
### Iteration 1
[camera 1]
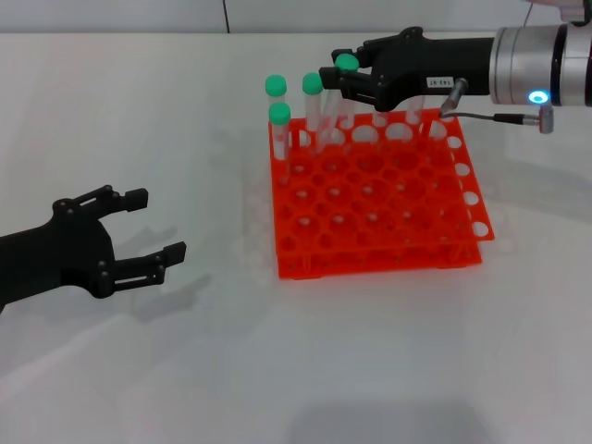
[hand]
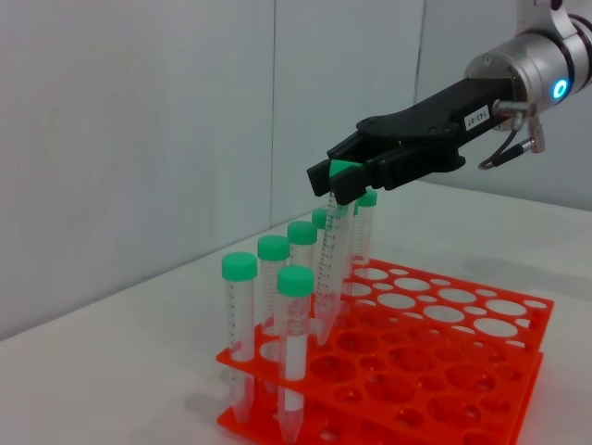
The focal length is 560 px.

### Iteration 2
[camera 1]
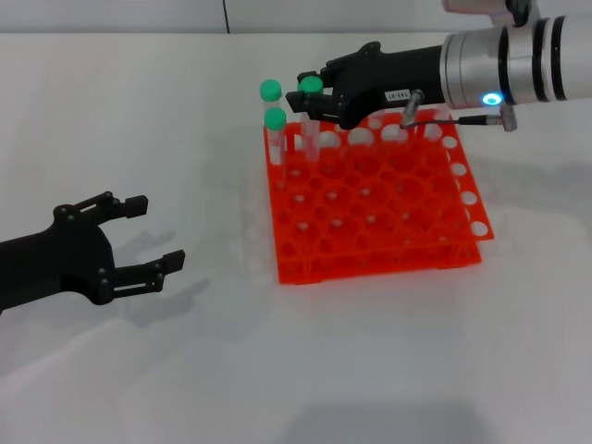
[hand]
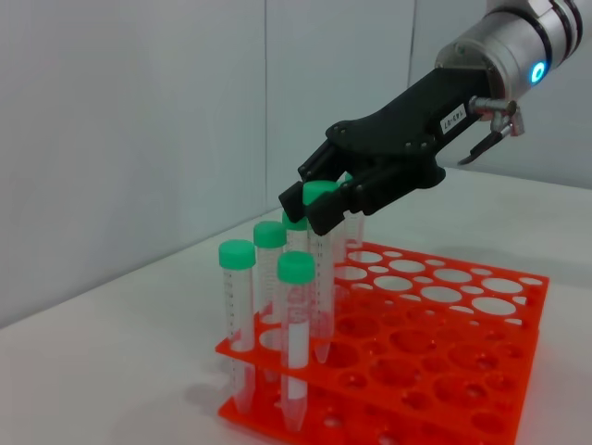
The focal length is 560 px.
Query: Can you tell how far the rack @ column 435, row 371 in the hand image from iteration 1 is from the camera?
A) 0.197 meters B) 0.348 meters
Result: B
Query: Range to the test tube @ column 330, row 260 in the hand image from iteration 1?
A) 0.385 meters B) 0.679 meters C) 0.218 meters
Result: A
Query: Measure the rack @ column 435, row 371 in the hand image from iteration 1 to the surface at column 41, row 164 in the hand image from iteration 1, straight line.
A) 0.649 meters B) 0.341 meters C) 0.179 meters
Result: B
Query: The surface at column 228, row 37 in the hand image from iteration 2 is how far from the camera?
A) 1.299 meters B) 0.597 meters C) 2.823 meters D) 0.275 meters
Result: B
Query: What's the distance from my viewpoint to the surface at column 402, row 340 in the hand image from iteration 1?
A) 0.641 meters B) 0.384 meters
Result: B
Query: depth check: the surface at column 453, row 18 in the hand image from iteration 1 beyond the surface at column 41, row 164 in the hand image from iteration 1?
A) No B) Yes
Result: B
